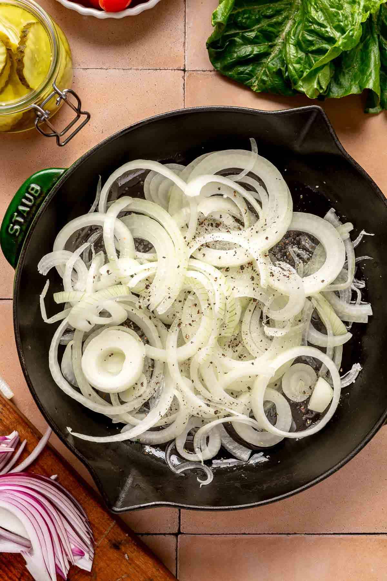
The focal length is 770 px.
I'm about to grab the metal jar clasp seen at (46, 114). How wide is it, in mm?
35 millimetres
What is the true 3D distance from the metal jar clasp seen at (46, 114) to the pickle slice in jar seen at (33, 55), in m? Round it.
0.04 metres
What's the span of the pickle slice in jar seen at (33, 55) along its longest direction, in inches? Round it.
2 inches
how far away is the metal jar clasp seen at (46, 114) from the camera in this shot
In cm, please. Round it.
52 centimetres
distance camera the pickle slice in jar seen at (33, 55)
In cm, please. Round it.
52 centimetres
